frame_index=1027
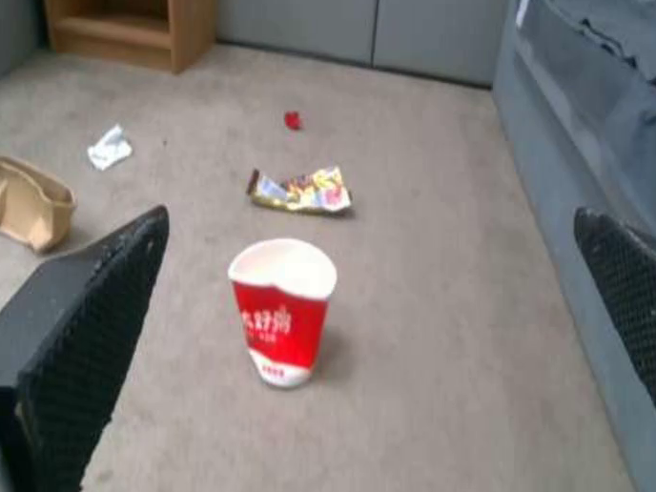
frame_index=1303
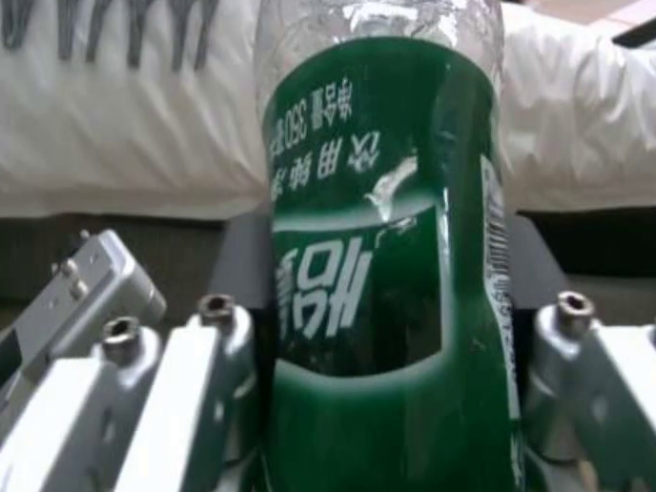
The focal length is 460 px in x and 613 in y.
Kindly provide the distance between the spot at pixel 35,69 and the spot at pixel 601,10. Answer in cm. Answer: 109.4 centimetres
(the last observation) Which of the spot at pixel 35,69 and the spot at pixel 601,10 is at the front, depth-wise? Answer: the spot at pixel 35,69
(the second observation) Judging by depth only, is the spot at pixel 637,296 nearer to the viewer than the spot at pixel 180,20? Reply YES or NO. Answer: NO
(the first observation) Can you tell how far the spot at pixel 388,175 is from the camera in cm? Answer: 98.1 centimetres
